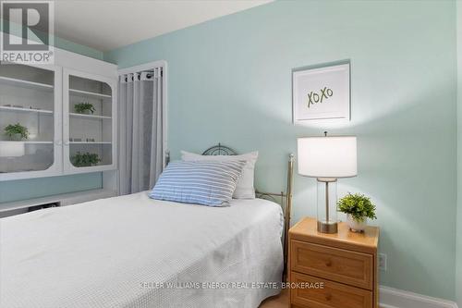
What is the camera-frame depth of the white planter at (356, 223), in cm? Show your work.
Opposite edges: (346, 222), (367, 222)
Physical size parallel to the image plane ≈ 13.6 cm
Apparent size = 367 - 346 = 21 px
Focal length ≈ 260 px
Distance = focal length · physical size / apparent size = 260 · 13.6 / 21 = 168.4 cm
